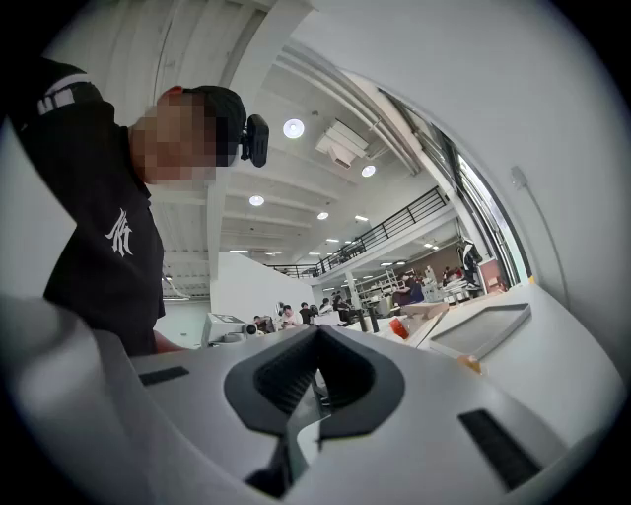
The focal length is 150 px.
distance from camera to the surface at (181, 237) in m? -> 2.08 meters
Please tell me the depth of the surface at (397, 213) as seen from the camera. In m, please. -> 4.36 meters
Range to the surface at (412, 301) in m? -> 2.76 meters
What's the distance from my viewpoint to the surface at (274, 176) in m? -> 4.06 meters
